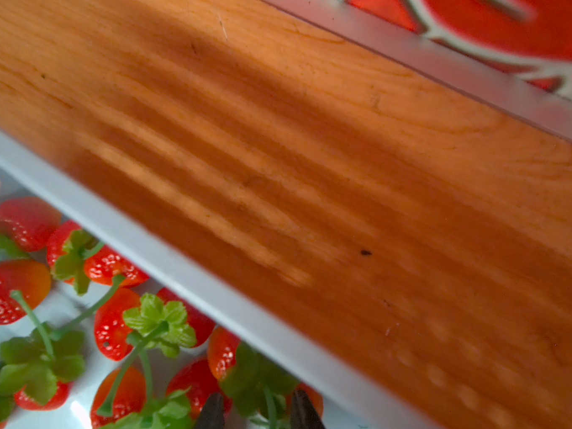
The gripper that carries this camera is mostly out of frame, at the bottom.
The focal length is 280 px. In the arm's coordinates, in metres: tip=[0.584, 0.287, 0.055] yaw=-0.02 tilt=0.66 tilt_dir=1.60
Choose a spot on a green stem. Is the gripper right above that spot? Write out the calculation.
Green stem: at (271, 419)
Going straight down, the gripper lands at: (261, 399)
Gap right in the image ≈ 0.004 m
Gap up in the image ≈ -0.007 m
Image right, in the arm's axes = (cos(yaw), sin(yaw)) = (cos(-0.02), sin(-0.02)) = (1.000, -0.020)
Image up, in the arm's axes = (-sin(yaw), cos(yaw)) = (0.020, 1.000)
Move = gap right * image right + gap up * image up = 0.004 * (1.000, -0.020) + (-0.007) * (0.020, 1.000) = (0.004, -0.007) m
Target = tip + move = (0.584, 0.287) + (0.004, -0.007) = (0.588, 0.280) m
Distance to move = sqrt(0.004^2 + (-0.007)^2) = 0.008 m
Lined up (within 0.02 m)? 0.008 < 0.02, so yes
